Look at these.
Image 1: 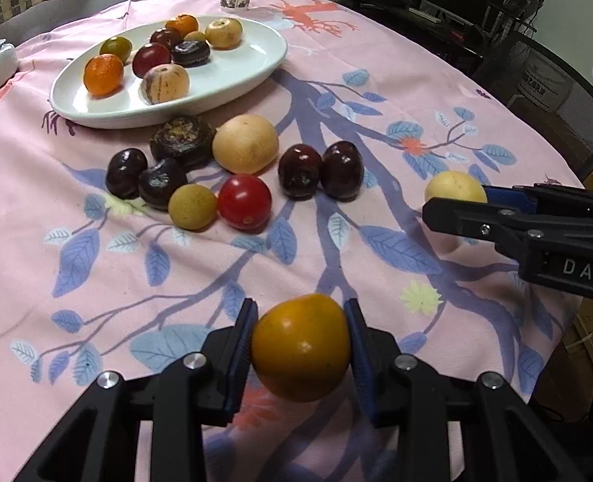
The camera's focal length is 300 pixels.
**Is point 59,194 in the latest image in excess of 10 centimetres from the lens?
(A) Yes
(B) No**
A

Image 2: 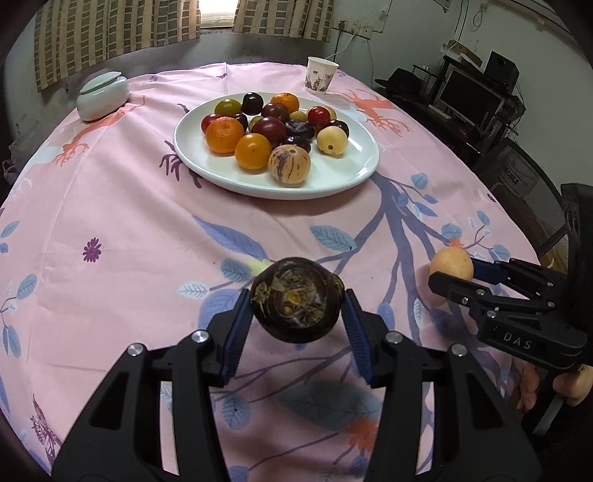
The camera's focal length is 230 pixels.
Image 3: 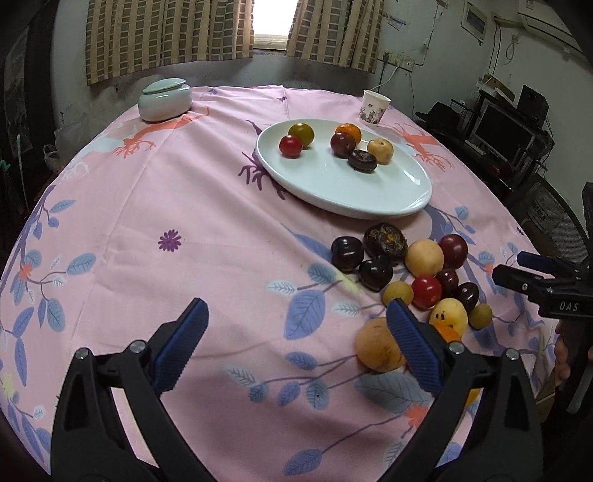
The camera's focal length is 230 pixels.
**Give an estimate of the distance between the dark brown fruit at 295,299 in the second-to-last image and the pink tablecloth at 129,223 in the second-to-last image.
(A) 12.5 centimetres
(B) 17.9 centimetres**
B

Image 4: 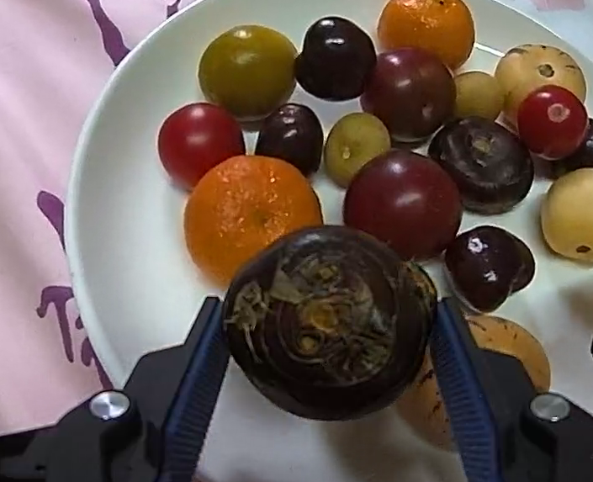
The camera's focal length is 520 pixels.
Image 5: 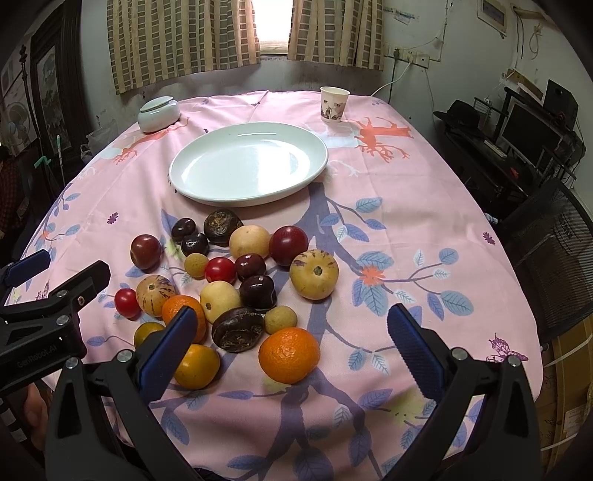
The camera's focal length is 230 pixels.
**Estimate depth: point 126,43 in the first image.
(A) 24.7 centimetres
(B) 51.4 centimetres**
A

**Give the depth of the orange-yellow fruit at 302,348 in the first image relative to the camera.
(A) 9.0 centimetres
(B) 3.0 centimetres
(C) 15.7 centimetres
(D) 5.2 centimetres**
A

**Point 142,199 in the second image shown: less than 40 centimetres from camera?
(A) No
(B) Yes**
B

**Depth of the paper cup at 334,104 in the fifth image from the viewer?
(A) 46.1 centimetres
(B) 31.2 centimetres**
A

